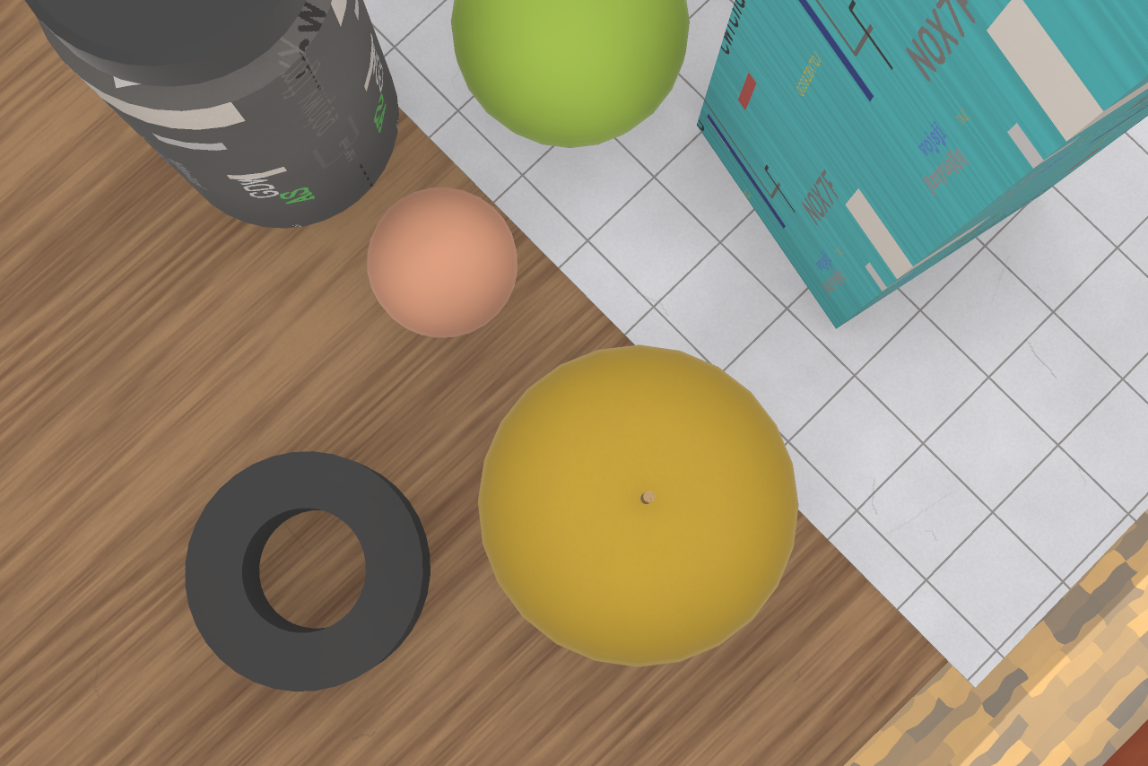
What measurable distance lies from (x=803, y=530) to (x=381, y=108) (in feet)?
0.53

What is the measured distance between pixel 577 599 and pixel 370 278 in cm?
10.4

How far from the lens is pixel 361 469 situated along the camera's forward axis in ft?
1.11

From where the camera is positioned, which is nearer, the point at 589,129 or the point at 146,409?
the point at 589,129

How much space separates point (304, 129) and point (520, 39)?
0.194ft

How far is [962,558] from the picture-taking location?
354 millimetres

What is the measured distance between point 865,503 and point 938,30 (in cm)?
17.3

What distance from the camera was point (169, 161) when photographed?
31.5 cm

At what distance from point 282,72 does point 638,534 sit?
12.3 centimetres

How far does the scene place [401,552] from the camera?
1.101 ft

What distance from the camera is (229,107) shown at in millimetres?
265

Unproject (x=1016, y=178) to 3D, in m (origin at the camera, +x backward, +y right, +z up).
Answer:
(-0.216, 0.074, 0.034)

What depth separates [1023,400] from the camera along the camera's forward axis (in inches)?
14.17

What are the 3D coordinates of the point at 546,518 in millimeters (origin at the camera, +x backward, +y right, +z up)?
(-289, -6, -30)

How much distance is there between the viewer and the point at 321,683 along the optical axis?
1.087 ft

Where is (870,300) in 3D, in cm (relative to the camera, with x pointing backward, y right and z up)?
(-32.0, 7.3, 2.0)

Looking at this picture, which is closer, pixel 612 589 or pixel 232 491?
pixel 612 589

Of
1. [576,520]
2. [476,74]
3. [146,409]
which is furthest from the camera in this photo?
[146,409]

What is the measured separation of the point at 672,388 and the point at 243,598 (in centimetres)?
12.6

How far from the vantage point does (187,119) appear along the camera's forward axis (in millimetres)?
268

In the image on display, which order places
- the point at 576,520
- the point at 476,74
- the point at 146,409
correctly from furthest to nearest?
the point at 146,409 > the point at 476,74 > the point at 576,520

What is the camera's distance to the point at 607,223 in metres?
0.37

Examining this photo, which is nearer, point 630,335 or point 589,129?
point 589,129
